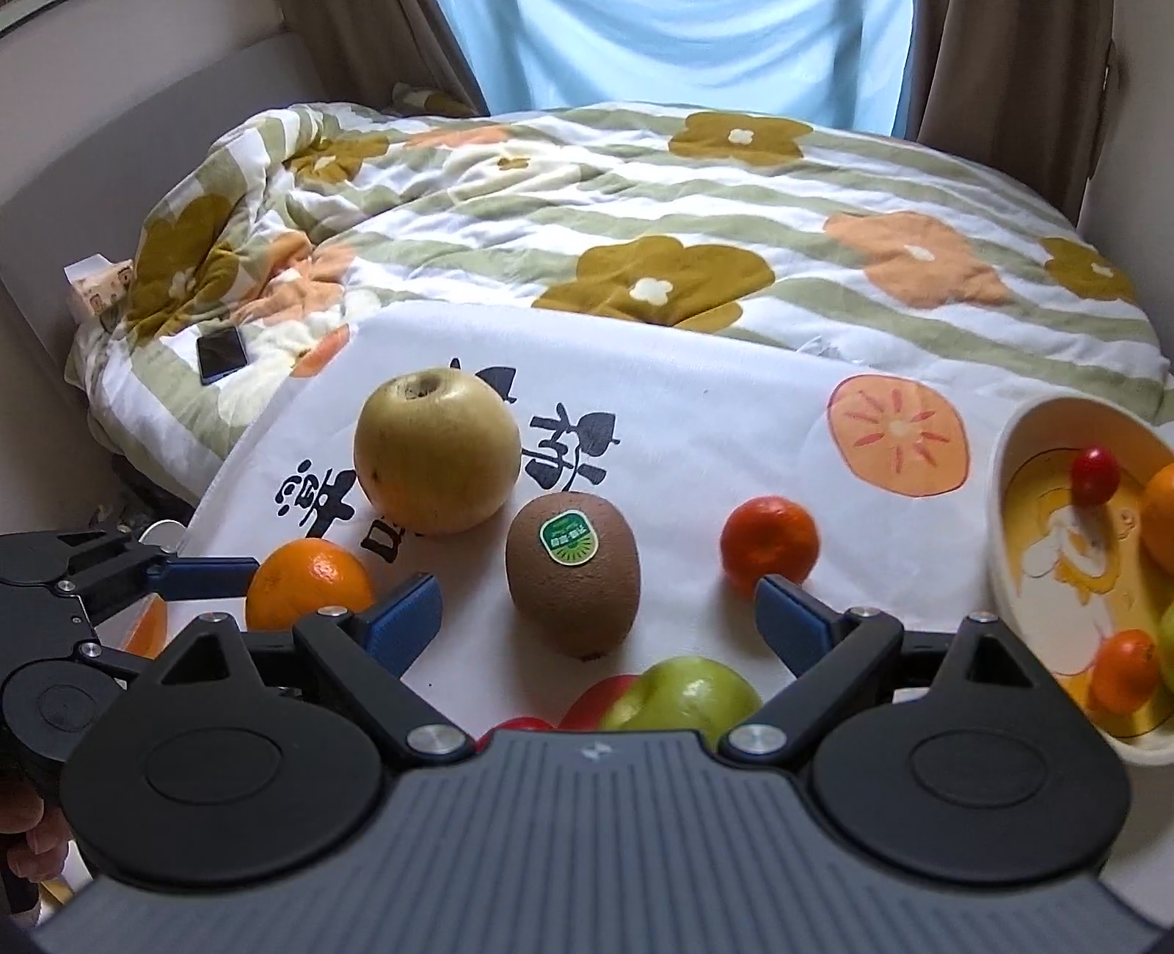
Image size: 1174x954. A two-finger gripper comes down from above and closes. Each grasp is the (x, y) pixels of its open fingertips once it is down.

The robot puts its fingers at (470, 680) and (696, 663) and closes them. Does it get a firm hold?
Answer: No

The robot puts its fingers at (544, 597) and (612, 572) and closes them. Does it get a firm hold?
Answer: No

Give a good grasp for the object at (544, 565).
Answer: [[489, 608], [666, 558]]

